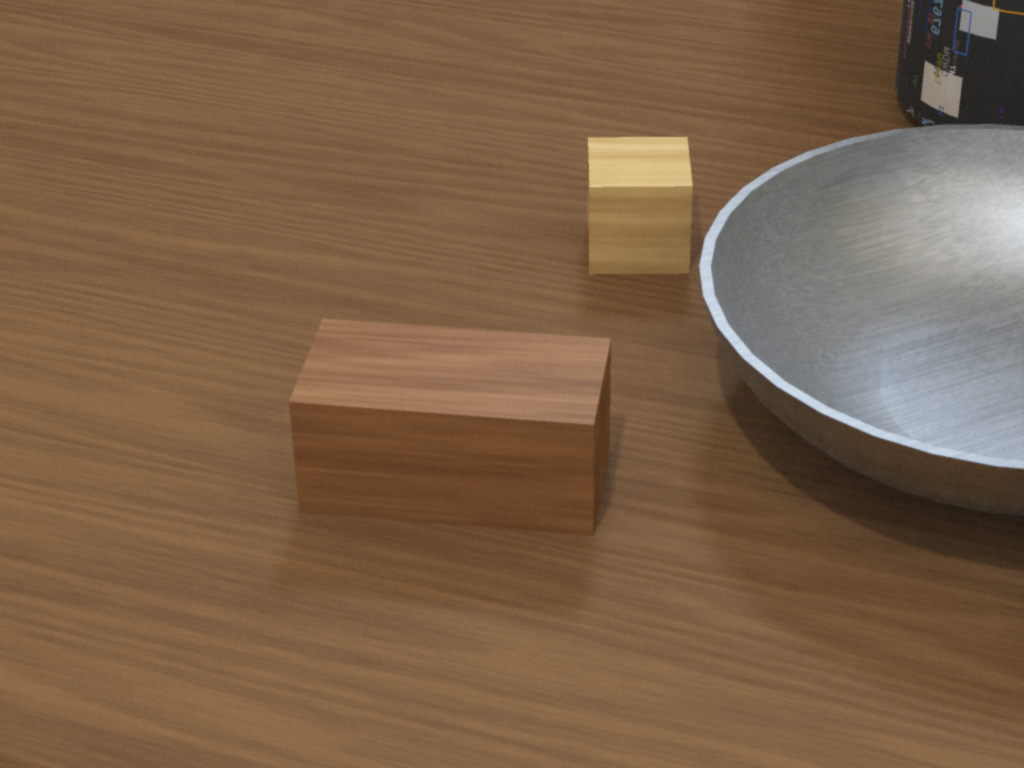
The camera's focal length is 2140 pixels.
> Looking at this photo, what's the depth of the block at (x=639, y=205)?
roughly 637 millimetres
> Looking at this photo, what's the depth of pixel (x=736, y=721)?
roughly 492 millimetres
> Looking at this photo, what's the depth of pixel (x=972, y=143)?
roughly 635 millimetres
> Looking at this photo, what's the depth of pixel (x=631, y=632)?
roughly 518 millimetres
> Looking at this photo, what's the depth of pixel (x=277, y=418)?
roughly 593 millimetres
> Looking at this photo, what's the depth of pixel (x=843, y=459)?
roughly 530 millimetres
